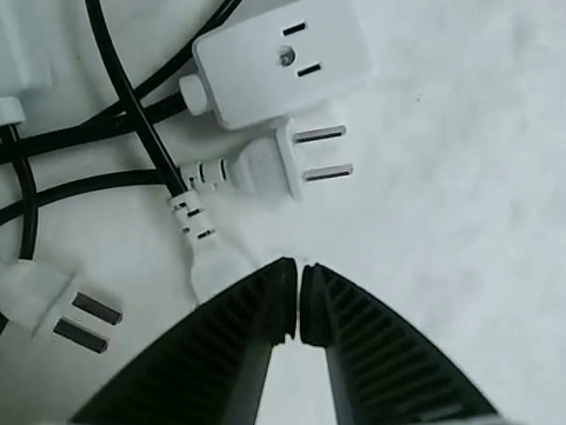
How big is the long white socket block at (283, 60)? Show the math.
Real size ~ 5.4 cm
Edges: (184, 97), (362, 32)
Size in pixels = sqrt((362 - 184)**2 + (97 - 32)**2) = 189 px
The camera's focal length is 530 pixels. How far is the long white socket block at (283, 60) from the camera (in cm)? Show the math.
Distance = focal length * real size / size in pixels = 530 * 5.4 / 189 = 15.1 cm
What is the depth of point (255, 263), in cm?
17.4
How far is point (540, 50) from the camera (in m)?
0.18
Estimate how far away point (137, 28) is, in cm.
16.5
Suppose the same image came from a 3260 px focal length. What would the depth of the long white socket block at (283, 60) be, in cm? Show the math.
Distance = focal length * real size / size in pixels = 3260 * 5.4 / 189 = 93.1 cm
